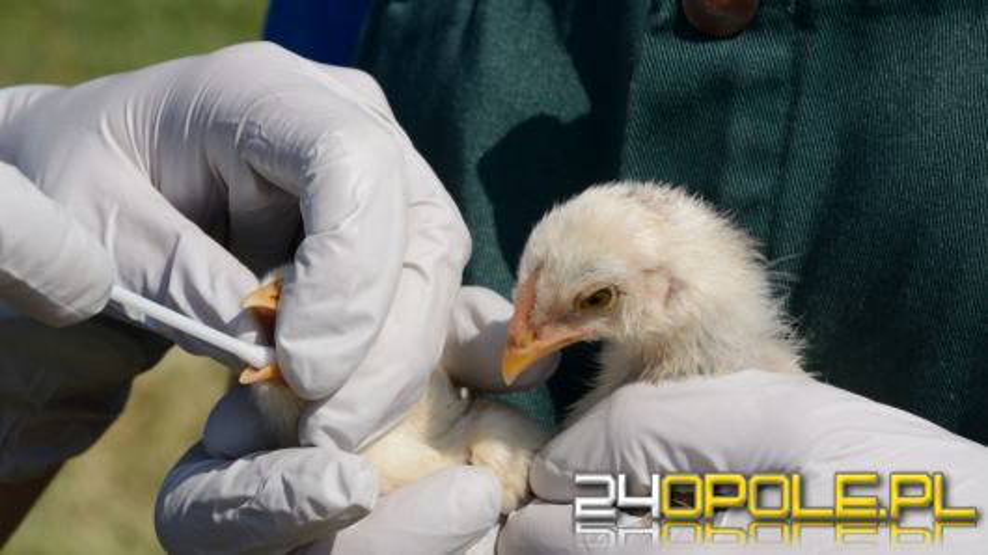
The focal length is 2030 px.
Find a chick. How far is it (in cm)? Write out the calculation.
Location: (420, 431)
Endpoints: (245, 371), (528, 468)
Size in the image = √((528 − 245)² + (468 − 371)²) = 299 px
True size ≈ 5.6 cm
Depth = focal length × true size / size in the image = 2030 × 5.6 / 299 = 38.0 cm
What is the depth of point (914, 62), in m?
0.358
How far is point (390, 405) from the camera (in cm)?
36.5
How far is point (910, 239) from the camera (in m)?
0.357
